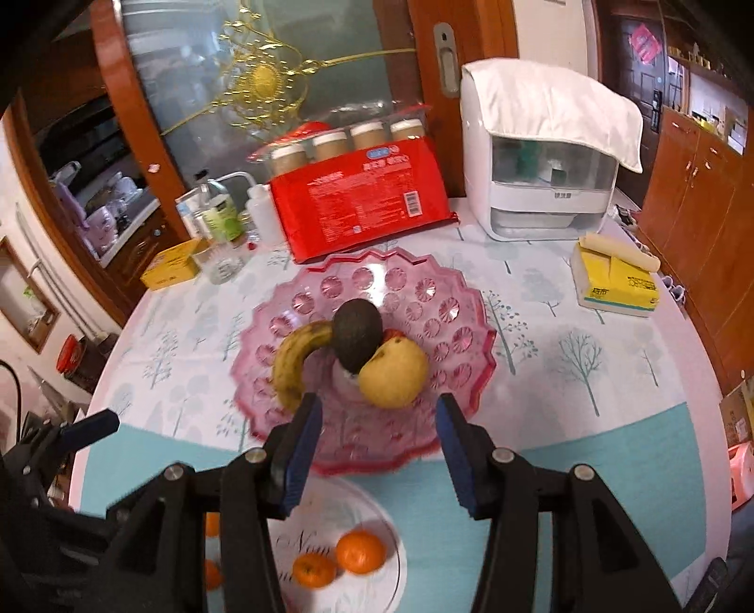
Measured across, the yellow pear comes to 7.2 cm.
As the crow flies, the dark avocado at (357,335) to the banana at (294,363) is 7.4 cm.
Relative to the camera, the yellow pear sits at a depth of 26.0 cm.
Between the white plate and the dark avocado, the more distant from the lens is the dark avocado.
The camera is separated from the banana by 29.5 cm.
